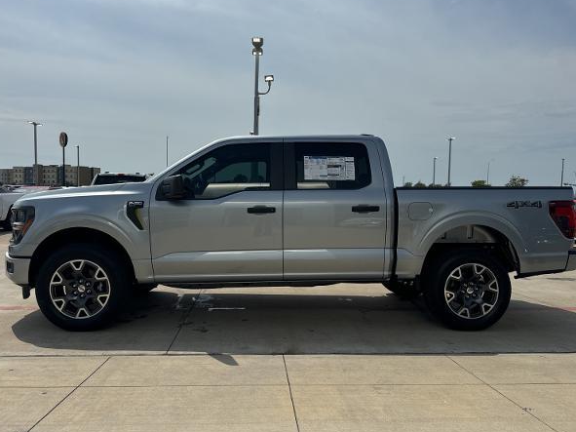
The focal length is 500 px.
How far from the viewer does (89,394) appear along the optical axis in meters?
3.90

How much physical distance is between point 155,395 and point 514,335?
3969mm

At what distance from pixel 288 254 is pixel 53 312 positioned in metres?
2.61

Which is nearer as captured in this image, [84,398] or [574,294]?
[84,398]

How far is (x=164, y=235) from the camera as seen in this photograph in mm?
5449

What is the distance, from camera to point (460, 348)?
203 inches

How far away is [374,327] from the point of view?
5.92m

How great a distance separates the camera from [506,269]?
19.8 ft

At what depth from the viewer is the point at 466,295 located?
5707 millimetres

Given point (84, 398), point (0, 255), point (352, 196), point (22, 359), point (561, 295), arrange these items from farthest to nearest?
point (0, 255)
point (561, 295)
point (352, 196)
point (22, 359)
point (84, 398)

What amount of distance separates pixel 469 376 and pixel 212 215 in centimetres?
297

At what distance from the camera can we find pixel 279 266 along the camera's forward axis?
18.0ft

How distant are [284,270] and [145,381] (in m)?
1.92

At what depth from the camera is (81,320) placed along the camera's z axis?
544 centimetres

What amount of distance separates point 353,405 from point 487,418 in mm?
944

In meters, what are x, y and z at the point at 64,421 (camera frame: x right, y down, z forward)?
(-1.52, 1.40, 3.44)

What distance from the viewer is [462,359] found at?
483 centimetres

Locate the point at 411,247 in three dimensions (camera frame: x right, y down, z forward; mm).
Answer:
(1374, 346, 5602)

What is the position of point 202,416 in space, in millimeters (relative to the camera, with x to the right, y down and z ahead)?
(-601, 1408, 3532)

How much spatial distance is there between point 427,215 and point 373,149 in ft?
3.11

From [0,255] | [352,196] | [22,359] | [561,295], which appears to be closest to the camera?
[22,359]

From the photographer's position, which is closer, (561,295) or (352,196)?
(352,196)

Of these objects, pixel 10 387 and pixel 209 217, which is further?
pixel 209 217
